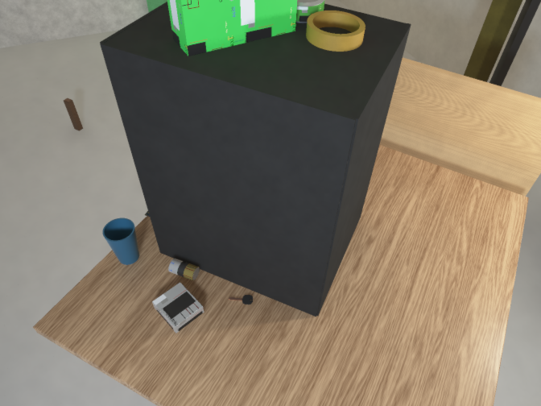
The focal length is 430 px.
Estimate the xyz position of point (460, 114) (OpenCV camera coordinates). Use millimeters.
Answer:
(561, -261, 1227)

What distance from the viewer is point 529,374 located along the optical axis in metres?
1.75

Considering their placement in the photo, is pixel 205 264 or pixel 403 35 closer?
pixel 403 35

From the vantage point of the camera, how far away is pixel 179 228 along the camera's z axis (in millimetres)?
923

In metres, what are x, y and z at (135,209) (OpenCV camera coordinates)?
(-0.724, 0.033, 2.362)

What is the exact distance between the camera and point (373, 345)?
2.904 ft

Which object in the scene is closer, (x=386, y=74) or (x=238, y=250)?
(x=386, y=74)

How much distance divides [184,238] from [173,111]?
1.126ft

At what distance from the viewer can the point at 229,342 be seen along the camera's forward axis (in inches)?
35.03

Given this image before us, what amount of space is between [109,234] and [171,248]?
0.14m

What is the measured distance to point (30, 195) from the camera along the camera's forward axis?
2.42 meters

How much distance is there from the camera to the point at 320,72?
24.50 inches

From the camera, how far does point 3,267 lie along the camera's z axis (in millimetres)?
2099

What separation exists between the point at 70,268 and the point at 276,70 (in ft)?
6.00

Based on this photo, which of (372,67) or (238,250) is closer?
(372,67)

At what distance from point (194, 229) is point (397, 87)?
0.77 meters

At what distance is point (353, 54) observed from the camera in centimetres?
66.1
